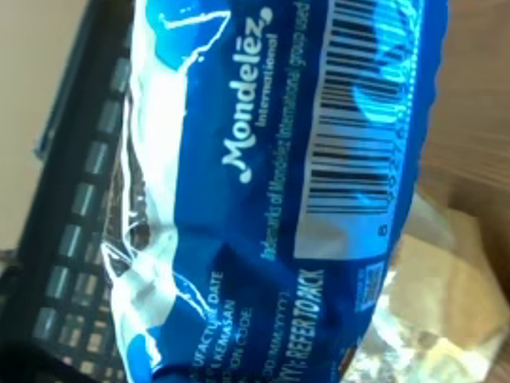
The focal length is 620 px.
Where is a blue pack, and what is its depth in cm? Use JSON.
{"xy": [282, 168], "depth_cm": 7.3}
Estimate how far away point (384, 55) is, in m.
0.07
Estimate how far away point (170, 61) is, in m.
0.07
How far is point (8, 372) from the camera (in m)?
0.41
